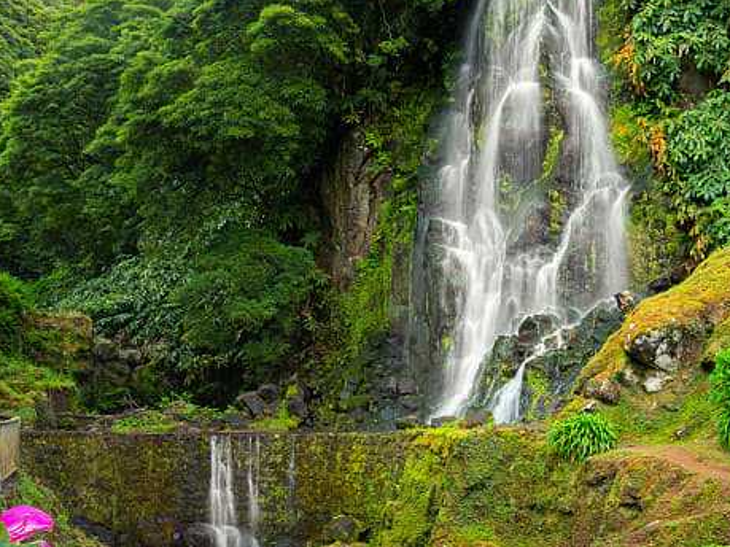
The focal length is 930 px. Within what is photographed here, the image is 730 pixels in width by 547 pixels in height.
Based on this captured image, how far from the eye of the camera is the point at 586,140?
17292 mm

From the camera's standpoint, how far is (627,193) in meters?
16.6

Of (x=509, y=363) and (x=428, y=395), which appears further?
(x=428, y=395)

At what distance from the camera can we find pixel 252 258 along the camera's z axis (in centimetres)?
1939

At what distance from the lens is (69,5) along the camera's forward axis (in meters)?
39.3

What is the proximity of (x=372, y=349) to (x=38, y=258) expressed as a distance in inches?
716

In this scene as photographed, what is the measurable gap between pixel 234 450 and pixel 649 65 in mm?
9917

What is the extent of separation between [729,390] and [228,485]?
803 cm

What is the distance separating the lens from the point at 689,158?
15.6 meters

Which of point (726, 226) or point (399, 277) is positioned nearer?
point (726, 226)

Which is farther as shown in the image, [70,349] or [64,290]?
[64,290]

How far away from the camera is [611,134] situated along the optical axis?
56.4 ft

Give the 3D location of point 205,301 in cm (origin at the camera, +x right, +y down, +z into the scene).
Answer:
(-329, 57, 1937)

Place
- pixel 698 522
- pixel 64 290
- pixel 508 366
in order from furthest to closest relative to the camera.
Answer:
pixel 64 290 > pixel 508 366 > pixel 698 522

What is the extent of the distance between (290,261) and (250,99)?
11.4 ft

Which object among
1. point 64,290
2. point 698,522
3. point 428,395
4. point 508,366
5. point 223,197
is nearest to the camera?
point 698,522

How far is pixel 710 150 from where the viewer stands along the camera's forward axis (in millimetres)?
15359

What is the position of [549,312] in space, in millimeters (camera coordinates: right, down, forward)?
(3170, 669, 15995)

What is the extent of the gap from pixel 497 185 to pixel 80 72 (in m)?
13.9

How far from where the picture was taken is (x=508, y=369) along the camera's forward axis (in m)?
14.2

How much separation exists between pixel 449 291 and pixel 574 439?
875 centimetres

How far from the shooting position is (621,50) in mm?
17561

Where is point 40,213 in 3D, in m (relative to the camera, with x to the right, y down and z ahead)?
(-9.91, -1.82, 28.63)
